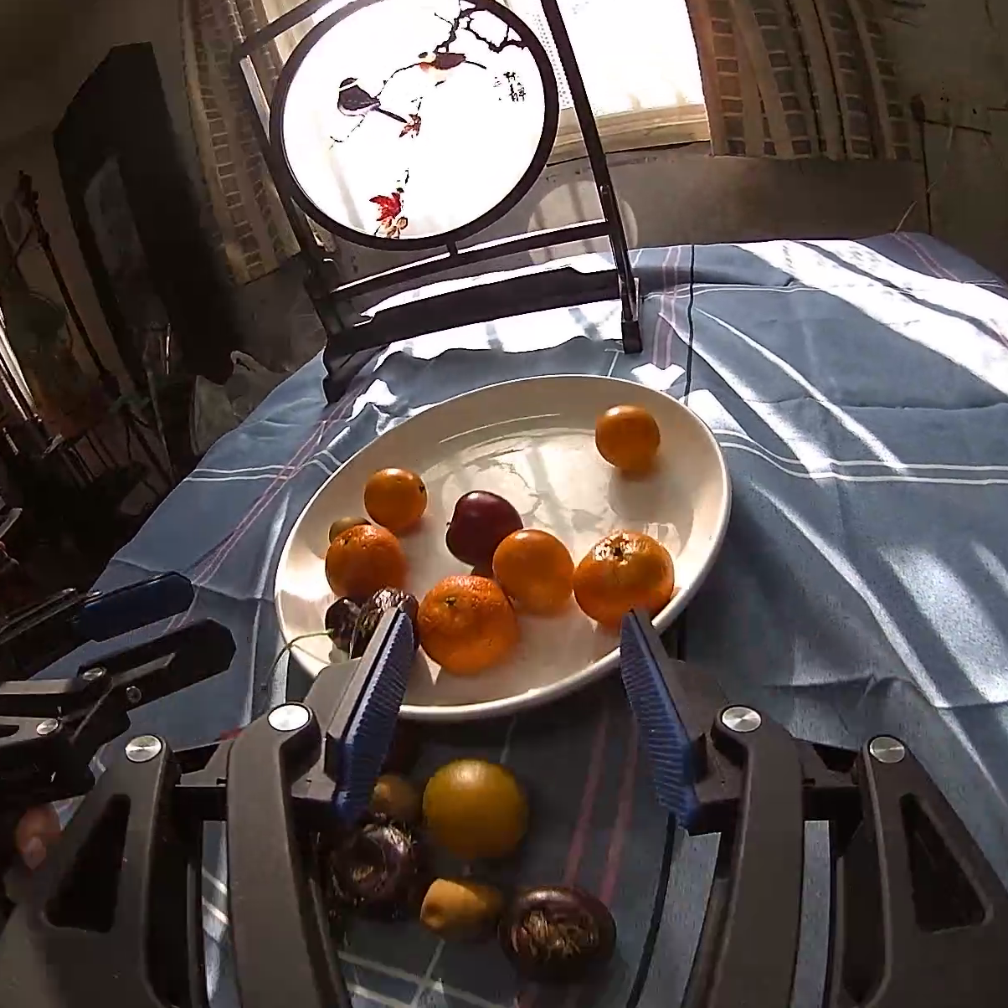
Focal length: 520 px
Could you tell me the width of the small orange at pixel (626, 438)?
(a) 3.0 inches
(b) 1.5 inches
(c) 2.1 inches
(b) 1.5 inches
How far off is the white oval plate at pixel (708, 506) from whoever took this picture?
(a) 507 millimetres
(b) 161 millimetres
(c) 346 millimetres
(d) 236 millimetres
(d) 236 millimetres
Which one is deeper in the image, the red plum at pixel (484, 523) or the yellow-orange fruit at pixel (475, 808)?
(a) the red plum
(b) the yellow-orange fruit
(a) the red plum
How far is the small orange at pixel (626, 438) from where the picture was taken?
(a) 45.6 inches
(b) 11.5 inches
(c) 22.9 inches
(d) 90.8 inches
(b) 11.5 inches
